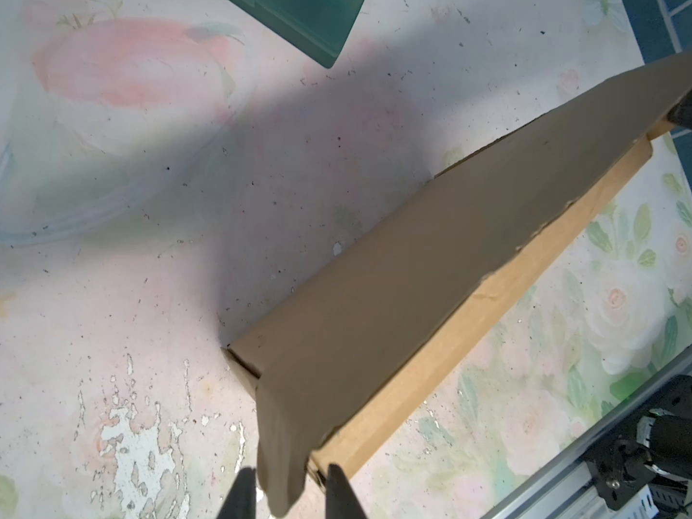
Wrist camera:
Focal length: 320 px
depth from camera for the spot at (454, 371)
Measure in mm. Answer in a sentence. In this image, the depth of the spot at (454, 371) is roughly 370 millimeters.
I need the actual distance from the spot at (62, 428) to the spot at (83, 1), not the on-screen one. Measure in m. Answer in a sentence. The distance separating the spot at (62, 428) and the spot at (83, 1) is roughly 0.340 meters.
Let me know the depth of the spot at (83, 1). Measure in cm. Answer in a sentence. From where the picture was taken, the spot at (83, 1) is about 26.8 centimeters away.
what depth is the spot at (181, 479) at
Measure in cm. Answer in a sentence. From the viewpoint of this photo, the spot at (181, 479) is 24.1 centimeters away.
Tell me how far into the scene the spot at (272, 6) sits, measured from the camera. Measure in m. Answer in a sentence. The depth of the spot at (272, 6) is 0.318 meters.
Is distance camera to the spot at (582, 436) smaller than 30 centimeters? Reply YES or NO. NO.
